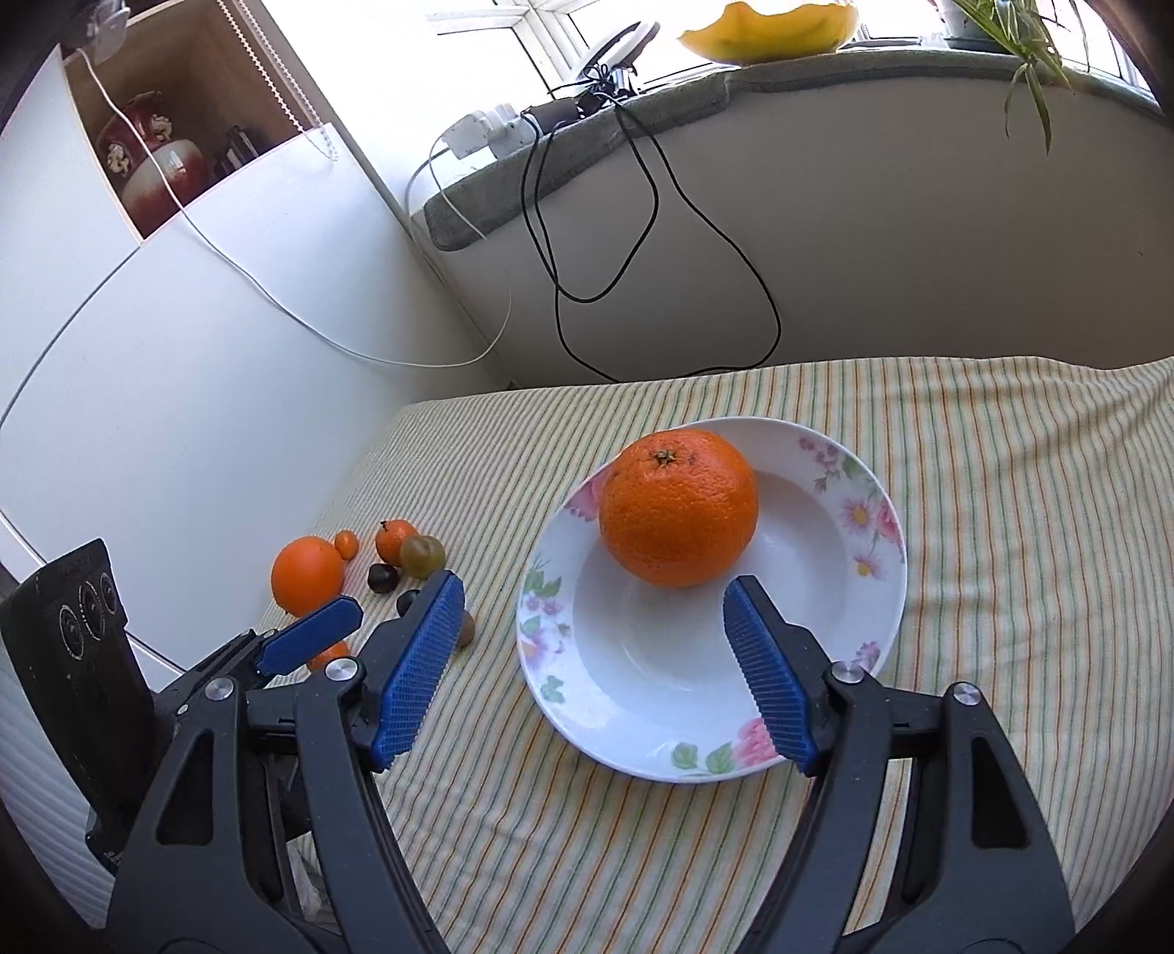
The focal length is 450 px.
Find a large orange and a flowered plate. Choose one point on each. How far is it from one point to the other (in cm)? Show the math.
Large orange: at (679, 505), depth ≈ 17.6 cm
Flowered plate: at (629, 667), depth ≈ 19.1 cm
Offset across the image ≈ 7.8 cm
Depth offset = 19.1 - 17.6 = 1.5 cm
Distance = sqrt(offset across the image^2 + depth offset^2) = sqrt(7.8^2 + 1.5^2) = 7.9 cm
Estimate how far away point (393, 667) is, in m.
0.072
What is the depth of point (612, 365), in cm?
60.1
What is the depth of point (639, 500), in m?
0.184
